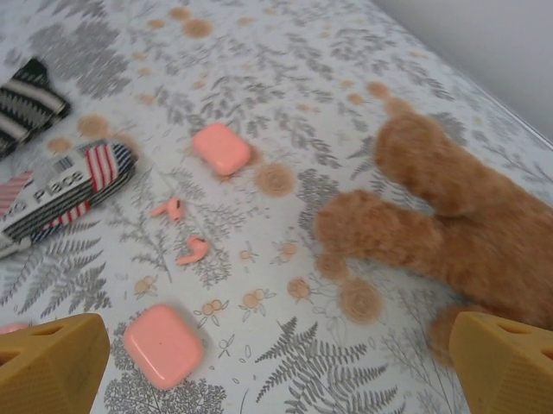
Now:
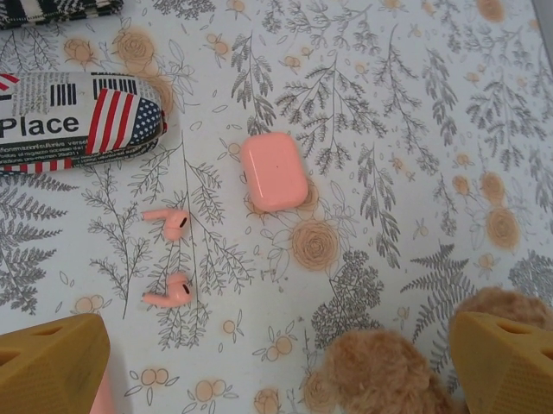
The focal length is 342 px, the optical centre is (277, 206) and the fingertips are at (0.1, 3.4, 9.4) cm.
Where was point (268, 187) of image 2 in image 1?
[222, 157]
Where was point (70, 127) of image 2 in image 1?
[77, 178]
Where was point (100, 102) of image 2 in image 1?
[88, 157]
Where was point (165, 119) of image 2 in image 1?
[134, 152]
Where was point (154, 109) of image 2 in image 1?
[124, 146]
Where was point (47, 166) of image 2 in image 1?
[74, 213]
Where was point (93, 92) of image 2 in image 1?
[80, 155]
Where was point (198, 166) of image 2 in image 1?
[170, 172]
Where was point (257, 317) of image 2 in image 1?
[260, 240]
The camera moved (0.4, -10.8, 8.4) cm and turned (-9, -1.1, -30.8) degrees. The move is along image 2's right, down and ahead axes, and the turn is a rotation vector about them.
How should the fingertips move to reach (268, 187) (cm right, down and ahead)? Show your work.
In image 1: (222, 157)
Lens distortion: small
Without the rotation = (222, 157) rotated by (9, 1.1, 30.8) degrees = (275, 82)
Parallax in y = 82 - 187 = -105 px
Pixels from centre = 82 - 206 = -124 px
Depth = (focal length * move down - pixels from centre * move ahead) / parallax = (342 * (-10.8) - (-124) * 8.4) / (-105) = (-3693.6 - (-1041.6)) / (-105) = -2652 / (-105) = 25.3 cm
Right of the camera = (x - centre x) * depth / focal length = (268 - 277) * 25.3 / 342 = -0.7 cm
Down from the camera = (y - centre y) * depth / focal length = (187 - 206) * 25.3 / 342 = -1.4 cm
Offset = (right, down, depth) - fingertips = (-0.7, -1.4, 25.3) - (0.1, 3.4, 9.4) = (-0.8, -4.8, 15.9) cm
Is that point where the fingertips would close? no
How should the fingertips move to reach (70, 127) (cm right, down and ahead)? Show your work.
In image 1: (77, 178)
Lens distortion: small
Without the rotation = (77, 178) rotated by (9, 1.1, 30.8) degrees = (134, 24)
Parallax in y = 24 - 127 = -103 px
Pixels from centre = 24 - 206 = -182 px
Depth = (focal length * move down - pixels from centre * move ahead) / parallax = (342 * (-10.8) - (-182) * 8.4) / (-103) = (-3693.6 - (-1528.8)) / (-103) = -2164.8 / (-103) = 21.0 cm
Right of the camera: about -12.9 cm
Down from the camera: about -4.9 cm
Offset = (right, down, depth) - fingertips = (-12.9, -4.9, 21.0) - (0.1, 3.4, 9.4) = (-13.0, -8.3, 11.6) cm
Is that point where the fingertips would close? no
